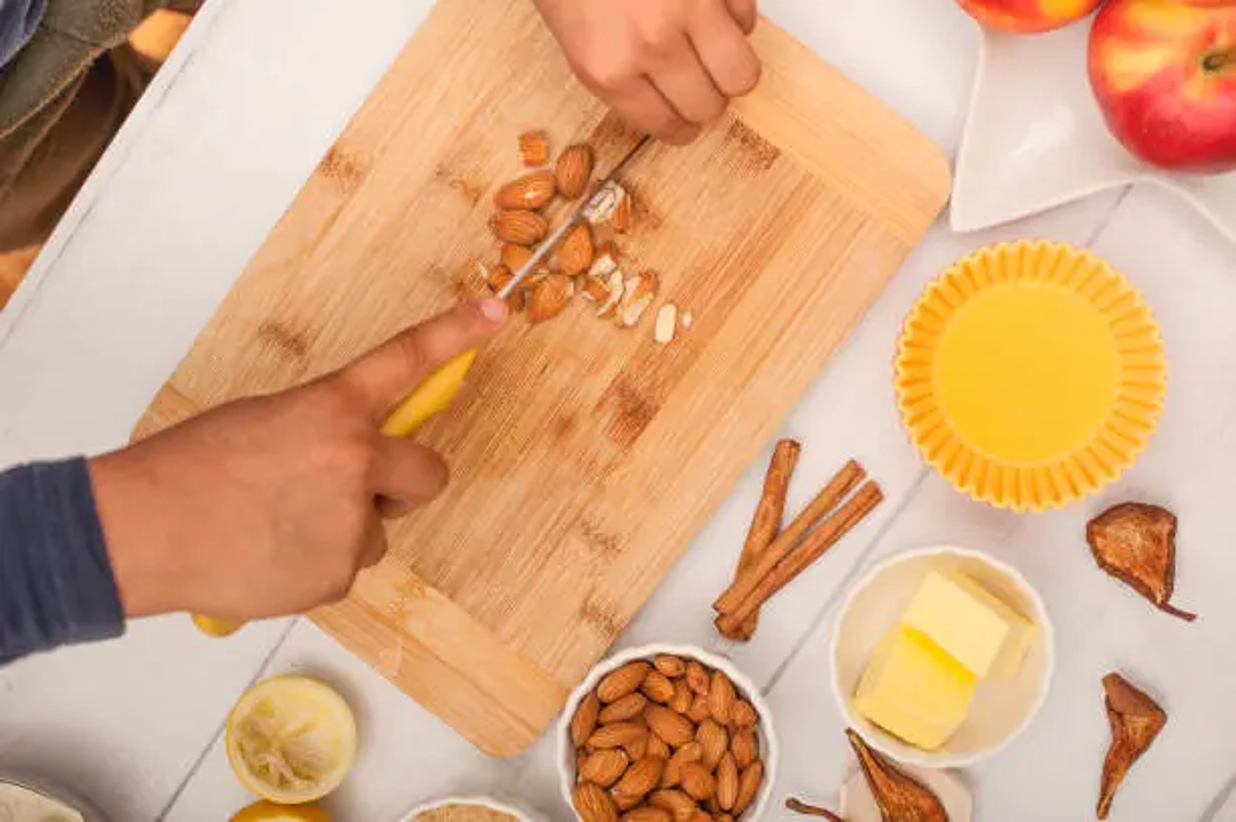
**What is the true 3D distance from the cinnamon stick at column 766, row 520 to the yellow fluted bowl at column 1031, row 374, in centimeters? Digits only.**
12.1

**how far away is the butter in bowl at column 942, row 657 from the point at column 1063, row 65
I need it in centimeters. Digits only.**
23.7

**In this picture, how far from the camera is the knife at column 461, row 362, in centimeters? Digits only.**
74.7

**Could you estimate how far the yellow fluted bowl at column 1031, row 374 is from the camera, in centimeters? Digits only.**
76.7

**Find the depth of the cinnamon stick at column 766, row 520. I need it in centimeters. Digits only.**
79.9

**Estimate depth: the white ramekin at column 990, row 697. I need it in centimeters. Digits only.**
77.8

